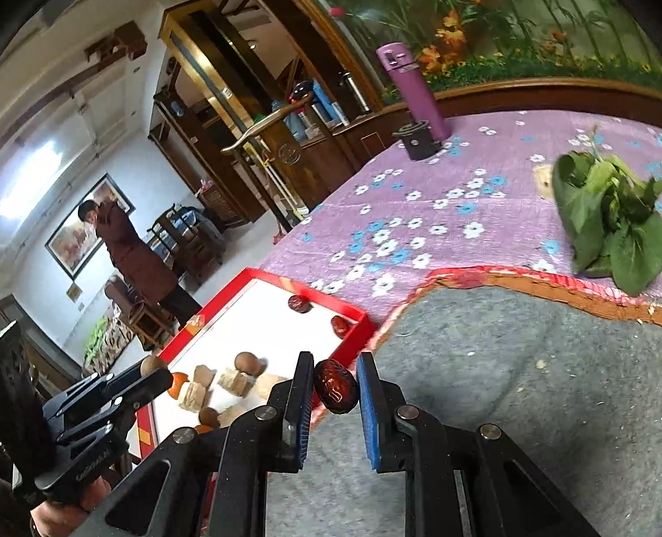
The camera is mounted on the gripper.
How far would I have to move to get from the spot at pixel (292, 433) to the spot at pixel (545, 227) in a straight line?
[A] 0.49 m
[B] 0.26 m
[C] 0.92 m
B
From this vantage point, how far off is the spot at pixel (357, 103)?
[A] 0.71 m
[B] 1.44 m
B
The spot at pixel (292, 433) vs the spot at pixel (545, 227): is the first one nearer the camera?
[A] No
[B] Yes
B
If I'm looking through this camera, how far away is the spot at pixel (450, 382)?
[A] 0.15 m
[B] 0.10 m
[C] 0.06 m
A
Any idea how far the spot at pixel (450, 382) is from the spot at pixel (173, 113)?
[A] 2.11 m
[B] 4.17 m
B
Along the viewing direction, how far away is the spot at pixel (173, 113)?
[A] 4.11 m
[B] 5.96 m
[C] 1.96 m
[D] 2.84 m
D
